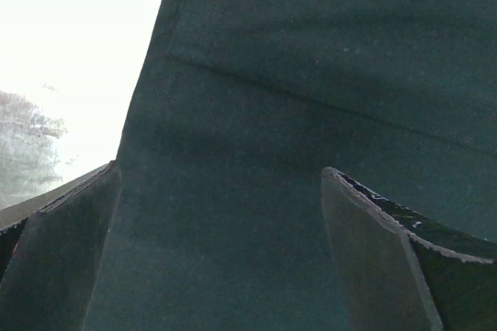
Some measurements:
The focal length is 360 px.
(1) State which way the black cloth seen at (352, 41) must move sideways for it to be horizontally centred in the photo.
Solution: left
(2) Along the gripper's pointing axis, does a displacement of 6 inches leave the fingertips short of the plane level with the black cloth seen at (352, 41)?
Solution: no
